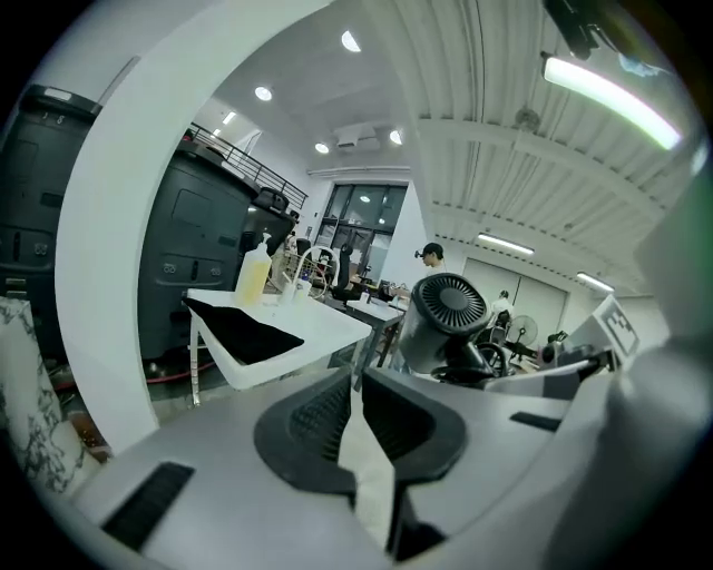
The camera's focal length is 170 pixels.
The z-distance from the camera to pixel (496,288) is 3.996 m.
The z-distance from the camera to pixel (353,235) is 6.204 m.
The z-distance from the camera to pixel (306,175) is 6.384 m.
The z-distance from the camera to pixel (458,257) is 4.513 m.
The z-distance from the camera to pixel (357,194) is 6.302 m.
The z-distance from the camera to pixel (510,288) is 3.811 m.
